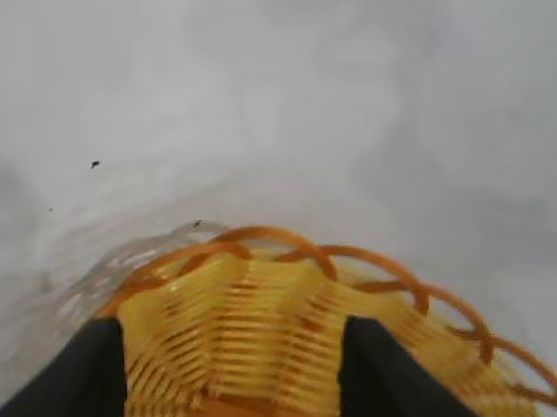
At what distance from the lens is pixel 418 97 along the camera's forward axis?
0.275 m

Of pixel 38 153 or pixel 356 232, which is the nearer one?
pixel 38 153

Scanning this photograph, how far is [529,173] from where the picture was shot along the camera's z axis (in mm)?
288

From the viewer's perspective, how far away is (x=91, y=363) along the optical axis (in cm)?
9.9

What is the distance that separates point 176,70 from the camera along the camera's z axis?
24.3 cm

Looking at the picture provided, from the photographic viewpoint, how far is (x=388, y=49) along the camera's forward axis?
0.894ft

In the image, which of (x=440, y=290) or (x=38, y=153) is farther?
(x=440, y=290)

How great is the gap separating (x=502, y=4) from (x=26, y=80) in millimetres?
190

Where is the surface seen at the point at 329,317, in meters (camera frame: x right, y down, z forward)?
(0.016, 0.036, 0.230)

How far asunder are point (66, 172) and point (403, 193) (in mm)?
124

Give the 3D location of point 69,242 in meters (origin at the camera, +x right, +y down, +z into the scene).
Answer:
(-0.068, 0.011, 0.225)

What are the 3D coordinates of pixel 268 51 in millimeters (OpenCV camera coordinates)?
(-4, -57, 255)

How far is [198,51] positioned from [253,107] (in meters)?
0.028

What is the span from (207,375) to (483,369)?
10.0cm

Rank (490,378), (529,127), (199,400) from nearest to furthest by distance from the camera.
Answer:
1. (199,400)
2. (490,378)
3. (529,127)

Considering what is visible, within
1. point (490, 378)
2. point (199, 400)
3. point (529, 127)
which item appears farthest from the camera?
point (529, 127)

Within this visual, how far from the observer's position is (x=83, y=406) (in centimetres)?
9.0

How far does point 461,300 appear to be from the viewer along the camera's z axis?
10.47 inches

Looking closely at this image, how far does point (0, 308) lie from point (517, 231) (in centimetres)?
19.5

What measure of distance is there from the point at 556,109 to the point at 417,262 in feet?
0.298

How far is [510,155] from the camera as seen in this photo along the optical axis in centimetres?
28.6

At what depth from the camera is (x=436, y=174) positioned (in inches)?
10.78

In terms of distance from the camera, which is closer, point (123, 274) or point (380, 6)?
point (123, 274)
